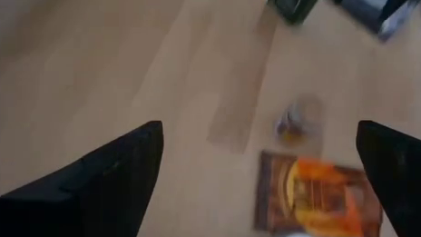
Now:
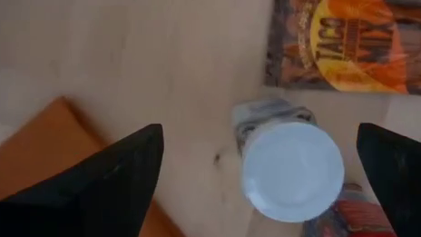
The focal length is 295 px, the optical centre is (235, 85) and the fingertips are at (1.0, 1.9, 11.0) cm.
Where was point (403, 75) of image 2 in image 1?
[357, 224]
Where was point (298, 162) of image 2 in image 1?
out of view
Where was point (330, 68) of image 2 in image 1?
[305, 216]
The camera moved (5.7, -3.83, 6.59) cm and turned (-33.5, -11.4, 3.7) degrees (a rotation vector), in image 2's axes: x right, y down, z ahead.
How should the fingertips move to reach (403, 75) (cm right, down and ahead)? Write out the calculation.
Match in image 1: (357, 224)
Lens distortion: small
Corrected for the turn = (357, 224) rotated by (33.5, 11.4, -3.7) degrees = (423, 36)
Shift in y = 36 − 75 = -39 px
Pixels from centre = 36 − 85 = -49 px
Depth = (focal length × move down − pixels from centre × move ahead) / shift = (295 × (-3.83) − (-49) × 6.59) / (-39) = (-1129.85 − (-322.91)) / (-39) = -806.94 / (-39) = 20.7 cm
Right of the camera = (x − centre x) × depth / focal length = (403 − 235) × 20.7 / 295 = 11.8 cm
Down from the camera = (y − centre y) × depth / focal length = (75 − 85) × 20.7 / 295 = -0.7 cm
Offset = (right, down, depth) − fingertips = (11.8, -0.7, 20.7) − (1.0, 1.9, 11.0) = (10.8, -2.6, 9.7) cm
If I closed now, would that point be between the fingertips? no
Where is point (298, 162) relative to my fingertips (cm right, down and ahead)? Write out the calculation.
Match in image 1: out of view, so can't triangulate
Estimated depth ≈ 12.5 cm
Right of the camera = (x − centre x) × depth / focal length = (298 − 235) × 12.5 / 295 = 2.7 cm
Down from the camera = (y − centre y) × depth / focal length = (162 − 85) × 12.5 / 295 = 3.3 cm
Offset = (right, down, depth) − fingertips = (2.7, 3.3, 12.5) − (1.0, 1.9, 11.0) = (1.7, 1.4, 1.5) cm
If I closed now, would that point be between the fingertips? no
